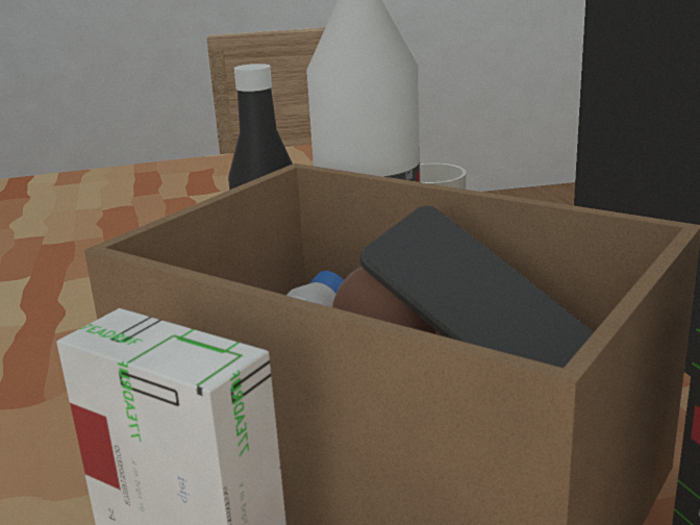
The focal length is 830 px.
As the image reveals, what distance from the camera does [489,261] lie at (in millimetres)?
500

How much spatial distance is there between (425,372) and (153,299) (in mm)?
176

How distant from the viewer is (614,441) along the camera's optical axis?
15.60 inches

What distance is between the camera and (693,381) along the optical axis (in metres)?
0.407

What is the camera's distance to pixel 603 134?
140.1 cm

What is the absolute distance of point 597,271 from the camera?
0.515 meters

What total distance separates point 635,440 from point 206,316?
237mm

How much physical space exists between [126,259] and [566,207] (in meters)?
0.267

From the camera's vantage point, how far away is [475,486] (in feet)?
1.236

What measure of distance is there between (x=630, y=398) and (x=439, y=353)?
0.114m

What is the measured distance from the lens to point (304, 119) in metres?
1.913

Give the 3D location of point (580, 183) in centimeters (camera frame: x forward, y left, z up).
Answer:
(150.2, -42.0, 14.3)

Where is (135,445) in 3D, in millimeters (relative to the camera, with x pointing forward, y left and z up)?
(370, 95, -81)

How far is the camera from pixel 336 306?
50.3cm

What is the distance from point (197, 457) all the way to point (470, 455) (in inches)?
4.75

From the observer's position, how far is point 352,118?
627mm

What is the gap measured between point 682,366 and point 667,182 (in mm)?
809

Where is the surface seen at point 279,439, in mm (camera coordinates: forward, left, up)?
(446, 38, -95)
